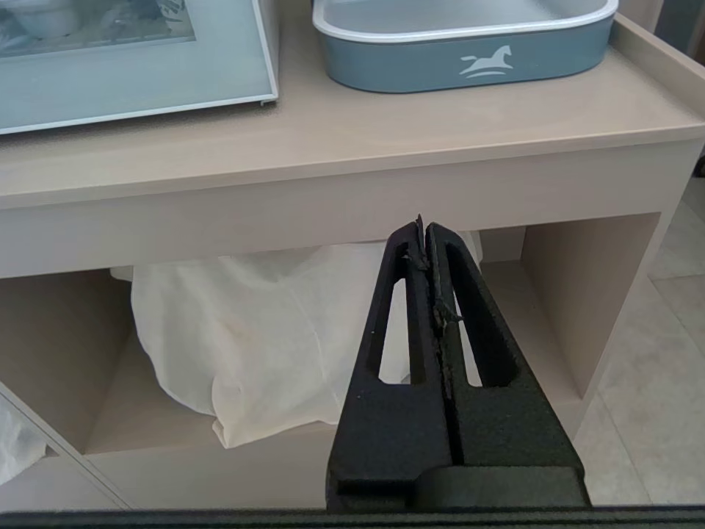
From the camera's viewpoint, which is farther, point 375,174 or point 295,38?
point 295,38

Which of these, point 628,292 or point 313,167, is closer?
point 313,167

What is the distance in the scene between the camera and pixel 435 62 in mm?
482

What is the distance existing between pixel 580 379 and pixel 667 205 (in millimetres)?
360

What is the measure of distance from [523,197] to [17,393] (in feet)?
2.271

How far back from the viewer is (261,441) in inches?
30.44

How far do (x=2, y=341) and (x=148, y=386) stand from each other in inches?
10.05

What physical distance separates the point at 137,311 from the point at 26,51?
35.3cm

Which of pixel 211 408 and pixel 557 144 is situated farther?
pixel 211 408

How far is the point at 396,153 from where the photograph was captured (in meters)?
0.420

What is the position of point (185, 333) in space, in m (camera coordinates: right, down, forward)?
(-0.242, 0.101, 0.712)

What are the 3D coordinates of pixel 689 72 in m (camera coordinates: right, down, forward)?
(0.318, -0.181, 0.426)

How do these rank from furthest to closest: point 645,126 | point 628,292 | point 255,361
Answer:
point 255,361 → point 628,292 → point 645,126

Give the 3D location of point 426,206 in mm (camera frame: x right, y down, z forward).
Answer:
(72, -57, 463)

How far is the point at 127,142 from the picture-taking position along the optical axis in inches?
18.84

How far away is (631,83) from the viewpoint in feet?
1.557

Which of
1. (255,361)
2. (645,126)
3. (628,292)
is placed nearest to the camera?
(645,126)

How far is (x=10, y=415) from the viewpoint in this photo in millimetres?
786

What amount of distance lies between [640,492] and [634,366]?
1.067ft

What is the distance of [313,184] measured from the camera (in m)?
0.439

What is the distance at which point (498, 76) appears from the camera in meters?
0.493

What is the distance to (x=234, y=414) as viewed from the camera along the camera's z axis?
0.757 metres

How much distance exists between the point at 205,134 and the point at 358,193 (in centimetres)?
16.4
